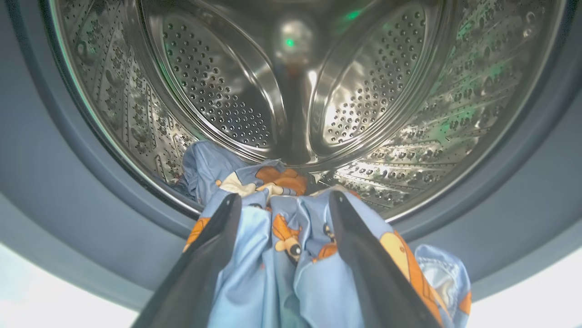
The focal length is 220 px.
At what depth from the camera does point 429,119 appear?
36.7 cm

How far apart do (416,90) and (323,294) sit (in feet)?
1.36

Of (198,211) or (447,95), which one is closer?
(198,211)

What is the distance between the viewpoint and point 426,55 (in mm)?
367

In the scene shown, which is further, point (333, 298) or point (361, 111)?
point (361, 111)

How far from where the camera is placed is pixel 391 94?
0.42 meters

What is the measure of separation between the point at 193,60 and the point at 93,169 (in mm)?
312

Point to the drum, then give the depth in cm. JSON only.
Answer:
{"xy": [218, 91], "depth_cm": 41.8}

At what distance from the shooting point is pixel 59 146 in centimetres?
11.4

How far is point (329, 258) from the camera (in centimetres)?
12.2

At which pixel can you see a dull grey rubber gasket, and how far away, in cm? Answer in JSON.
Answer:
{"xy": [68, 192], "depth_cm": 11.3}

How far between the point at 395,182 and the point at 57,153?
40.0cm

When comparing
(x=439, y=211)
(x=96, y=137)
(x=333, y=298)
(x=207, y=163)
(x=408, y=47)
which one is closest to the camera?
(x=333, y=298)

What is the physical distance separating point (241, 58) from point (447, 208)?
0.38 m

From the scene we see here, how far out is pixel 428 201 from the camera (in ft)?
0.66

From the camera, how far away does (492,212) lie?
0.488 ft

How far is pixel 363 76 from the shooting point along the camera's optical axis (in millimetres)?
407

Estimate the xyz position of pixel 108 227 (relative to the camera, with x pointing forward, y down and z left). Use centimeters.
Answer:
(12.9, 3.9, 10.7)

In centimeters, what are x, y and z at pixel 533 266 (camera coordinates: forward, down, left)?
(12.1, 6.1, -14.4)
